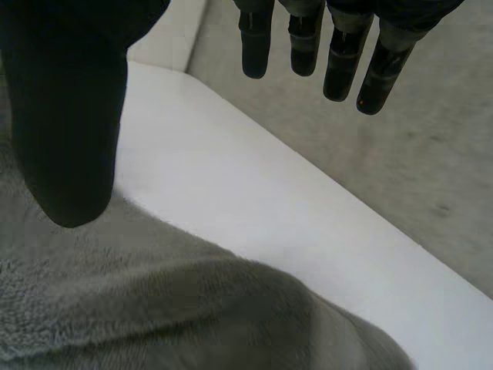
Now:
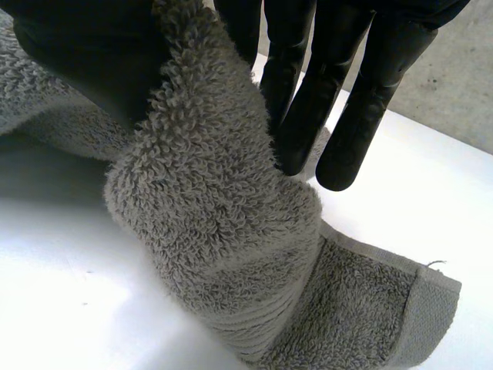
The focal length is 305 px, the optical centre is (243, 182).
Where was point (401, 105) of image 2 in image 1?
[406, 224]
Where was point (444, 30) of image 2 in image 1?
[458, 159]
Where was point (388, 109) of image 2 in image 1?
[391, 224]
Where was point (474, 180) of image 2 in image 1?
[471, 339]
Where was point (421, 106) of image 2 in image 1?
[427, 230]
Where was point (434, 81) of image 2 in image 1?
[443, 208]
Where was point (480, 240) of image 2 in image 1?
out of view
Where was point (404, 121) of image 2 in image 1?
[405, 242]
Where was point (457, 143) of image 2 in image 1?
[461, 283]
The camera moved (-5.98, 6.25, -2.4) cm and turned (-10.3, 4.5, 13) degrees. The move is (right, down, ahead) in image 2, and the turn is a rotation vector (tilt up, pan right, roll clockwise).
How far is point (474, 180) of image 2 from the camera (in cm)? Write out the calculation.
In image 1: (471, 339)
Lens distortion: small
Corrected for the turn = (471, 339) rotated by (10.3, -4.5, -13) degrees = (445, 224)
Disparity in y = 224 − 180 = 44 px
Pixels from centre = 224 − 182 = 42 px
Depth = (focal length × move down − pixels from centre × move ahead) / disparity = (305 × 6.25 − 42 × (-2.4)) / 44 = (1906.25 − (-100.8)) / 44 = 2007.05 / 44 = 45.6 cm
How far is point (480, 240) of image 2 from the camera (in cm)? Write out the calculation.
In image 1: out of view, so can't triangulate
Estimated depth ≈ 36.9 cm
